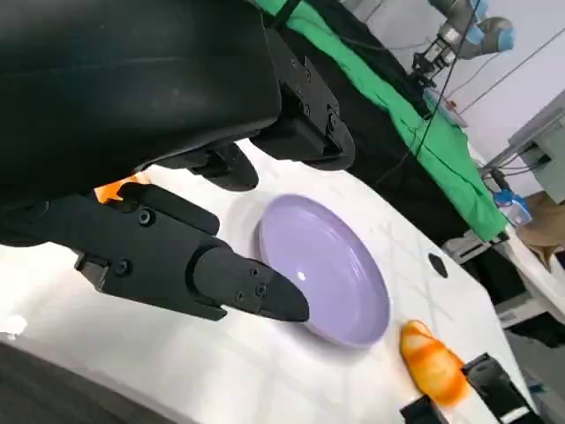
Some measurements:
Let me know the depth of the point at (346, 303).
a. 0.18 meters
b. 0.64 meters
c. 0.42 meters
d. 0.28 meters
c. 0.42 meters
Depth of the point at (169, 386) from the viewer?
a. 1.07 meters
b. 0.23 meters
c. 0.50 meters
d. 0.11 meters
b. 0.23 meters
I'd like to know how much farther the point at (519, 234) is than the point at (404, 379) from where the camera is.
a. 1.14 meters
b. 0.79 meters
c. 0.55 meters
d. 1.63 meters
b. 0.79 meters
